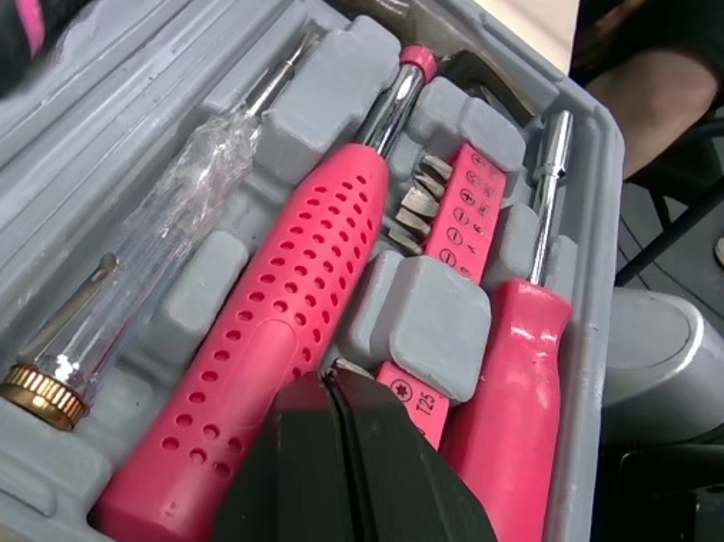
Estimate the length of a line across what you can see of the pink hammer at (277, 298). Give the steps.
True size ≈ 2.1 cm
Opposite edges: (241, 278), (333, 329)
Size in the image = sqrt((333 - 241)^2 + (329 - 278)^2) = 105 px
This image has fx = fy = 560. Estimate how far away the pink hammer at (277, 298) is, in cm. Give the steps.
Distance from the camera = focal length * true size / size in the image = 560 * 2.1 / 105 = 11.2 cm
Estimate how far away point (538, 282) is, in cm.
14.6
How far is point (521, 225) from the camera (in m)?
0.153
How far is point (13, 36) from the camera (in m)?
0.097
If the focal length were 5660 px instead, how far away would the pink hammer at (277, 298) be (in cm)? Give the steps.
Distance from the camera = focal length * true size / size in the image = 5660 * 2.1 / 105 = 113.2 cm
